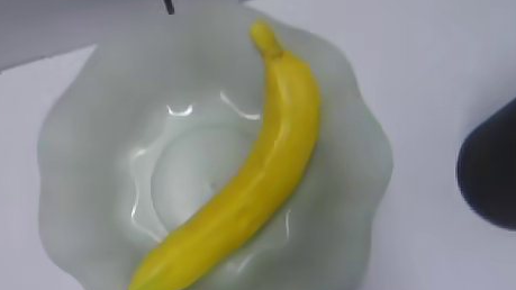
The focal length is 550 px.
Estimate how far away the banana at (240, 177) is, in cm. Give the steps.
Real size ≈ 15.2 cm
Opposite edges: (190, 284), (297, 58)
Size in pixels = √((297 − 190)² + (284 − 58)²) = 250 px
Depth = focal length × real size ÷ size in pixels = 550 × 15.2 ÷ 250 = 33.4 cm
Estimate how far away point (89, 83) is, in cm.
34.6
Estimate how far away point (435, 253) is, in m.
0.363
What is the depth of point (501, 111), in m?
0.316
